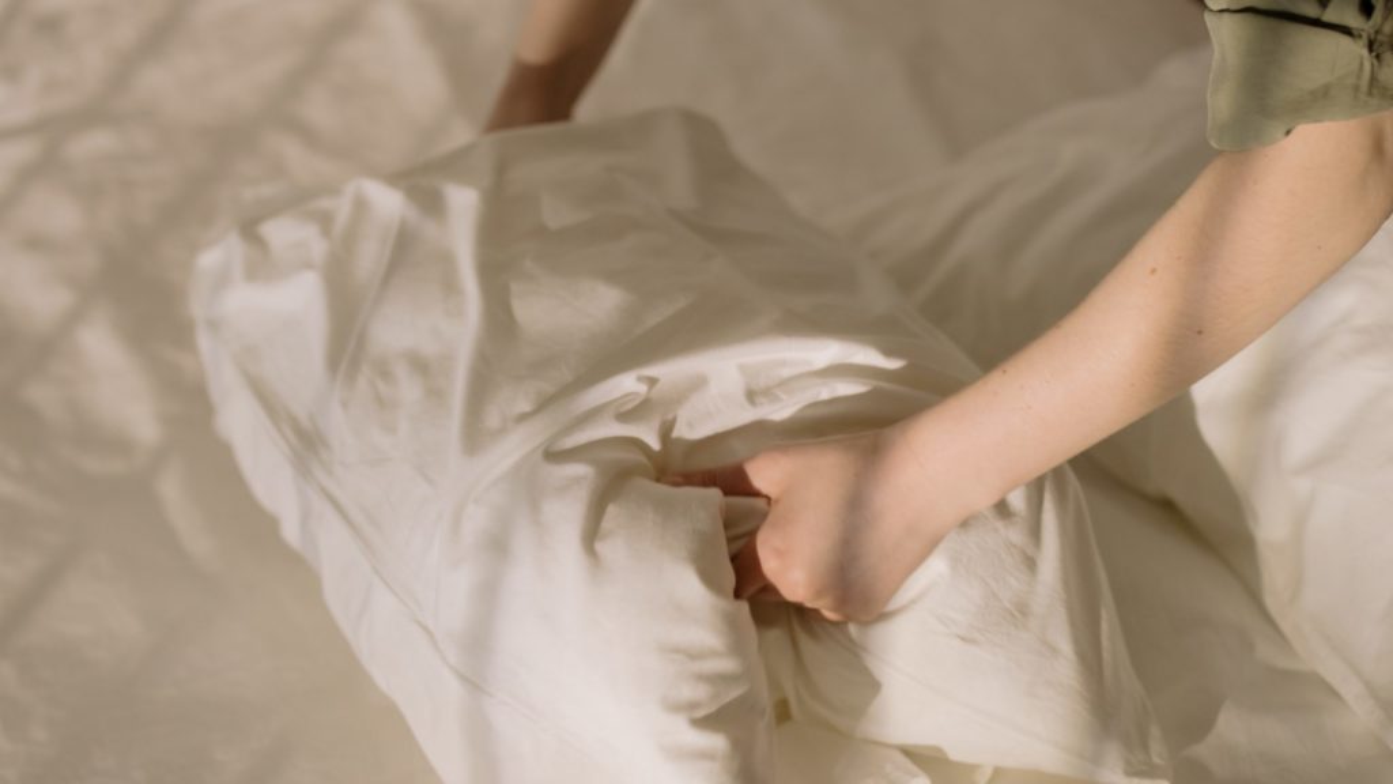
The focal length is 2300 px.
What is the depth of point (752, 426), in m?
1.124
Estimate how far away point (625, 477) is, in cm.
106.4
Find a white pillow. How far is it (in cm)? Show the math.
Position in the image: (555, 433)
Endpoints: (199, 259), (1161, 753)
Size in the image = √((1161 - 199)² + (753 - 259)²) = 1081 px
Physical size ≈ 52.0 cm
Depth = focal length × physical size / size in the image = 2300 × 52.0 / 1081 = 110.6 cm
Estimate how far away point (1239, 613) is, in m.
1.215
